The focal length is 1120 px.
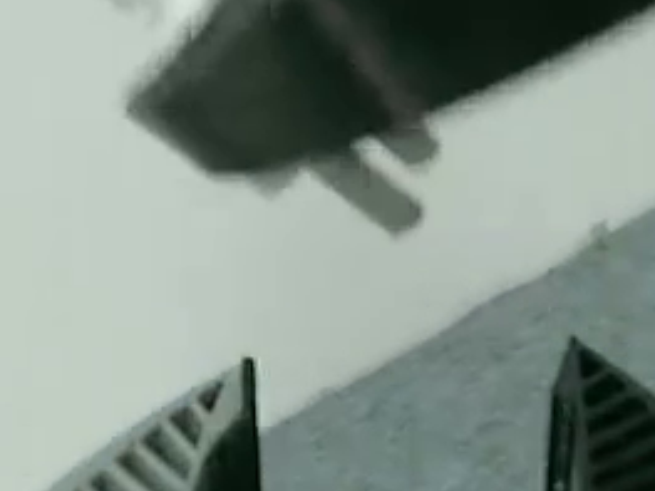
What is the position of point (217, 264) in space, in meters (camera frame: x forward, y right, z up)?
(0.540, -0.053, -0.009)

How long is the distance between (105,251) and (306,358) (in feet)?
0.40

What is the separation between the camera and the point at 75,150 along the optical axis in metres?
0.50

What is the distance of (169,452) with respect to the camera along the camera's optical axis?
10.7 centimetres

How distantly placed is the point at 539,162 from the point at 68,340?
0.892ft

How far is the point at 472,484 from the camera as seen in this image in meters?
0.47

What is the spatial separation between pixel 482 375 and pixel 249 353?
0.12 metres

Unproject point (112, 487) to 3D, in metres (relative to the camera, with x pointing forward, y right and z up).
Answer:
(0.102, -0.019, -0.021)

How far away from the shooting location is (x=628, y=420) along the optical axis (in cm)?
11.0

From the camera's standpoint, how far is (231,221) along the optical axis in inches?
21.25

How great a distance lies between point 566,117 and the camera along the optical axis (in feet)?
2.04

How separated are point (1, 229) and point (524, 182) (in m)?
0.28

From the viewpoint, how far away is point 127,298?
20.59 inches

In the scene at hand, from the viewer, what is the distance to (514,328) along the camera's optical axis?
576 millimetres

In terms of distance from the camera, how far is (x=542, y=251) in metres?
0.63

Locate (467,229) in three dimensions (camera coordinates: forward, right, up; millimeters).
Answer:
(604, 76, 9)
